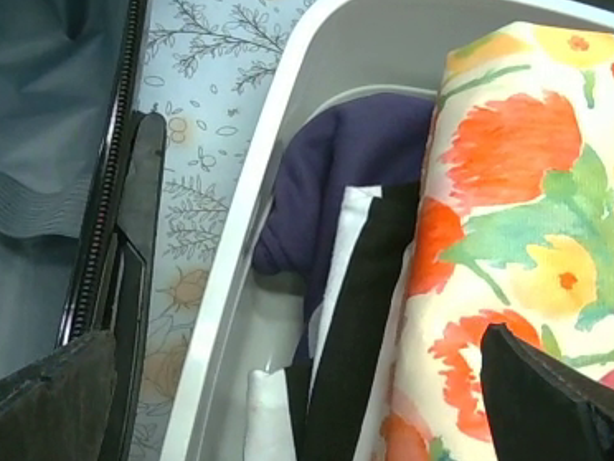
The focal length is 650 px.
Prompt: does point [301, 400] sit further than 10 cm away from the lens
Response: yes

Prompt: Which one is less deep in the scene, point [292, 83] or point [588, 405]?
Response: The nearer one is point [588, 405].

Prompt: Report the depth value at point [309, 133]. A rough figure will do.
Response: Estimated at 28 cm.

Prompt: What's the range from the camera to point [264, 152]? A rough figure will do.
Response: It's about 24 cm away.

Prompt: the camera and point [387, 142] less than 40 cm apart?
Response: yes

